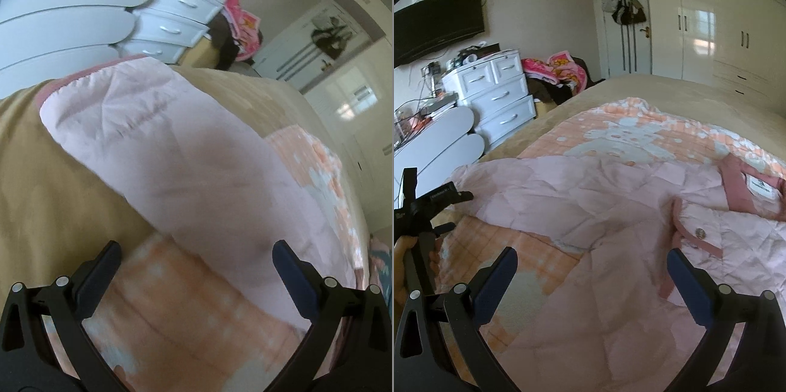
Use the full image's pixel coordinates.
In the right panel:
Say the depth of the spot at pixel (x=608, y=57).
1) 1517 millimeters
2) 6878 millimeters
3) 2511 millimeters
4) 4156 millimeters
3
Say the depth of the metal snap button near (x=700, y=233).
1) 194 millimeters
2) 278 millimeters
1
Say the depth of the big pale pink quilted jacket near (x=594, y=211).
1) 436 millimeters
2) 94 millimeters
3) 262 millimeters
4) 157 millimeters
3
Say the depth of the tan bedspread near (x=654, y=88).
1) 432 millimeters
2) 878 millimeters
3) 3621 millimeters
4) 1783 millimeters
2
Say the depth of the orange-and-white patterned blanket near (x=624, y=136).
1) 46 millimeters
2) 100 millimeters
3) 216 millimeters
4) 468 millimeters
4
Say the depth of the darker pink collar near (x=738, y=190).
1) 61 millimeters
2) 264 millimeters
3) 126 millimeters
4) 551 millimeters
2
